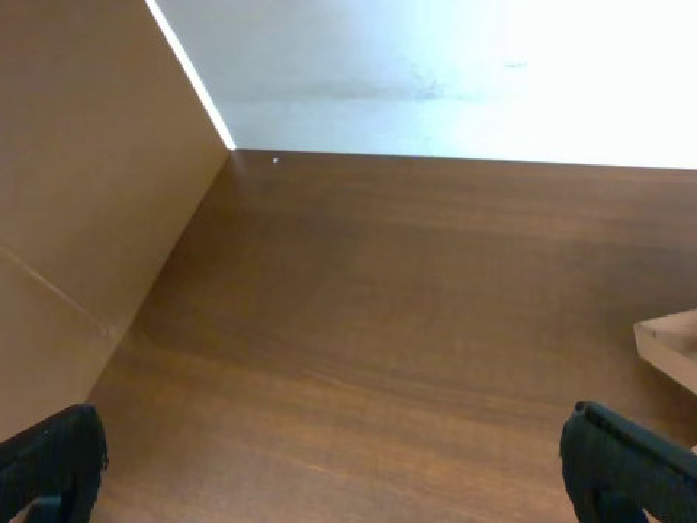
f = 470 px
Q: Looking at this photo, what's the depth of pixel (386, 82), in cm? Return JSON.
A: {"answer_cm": 71}
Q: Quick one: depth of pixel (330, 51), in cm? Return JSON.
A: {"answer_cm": 70}
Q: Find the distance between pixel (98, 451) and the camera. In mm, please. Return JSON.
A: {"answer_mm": 93}
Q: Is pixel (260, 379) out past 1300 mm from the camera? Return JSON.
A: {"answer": false}
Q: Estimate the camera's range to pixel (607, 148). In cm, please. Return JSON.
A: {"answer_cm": 69}
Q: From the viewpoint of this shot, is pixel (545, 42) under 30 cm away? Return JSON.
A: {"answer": false}
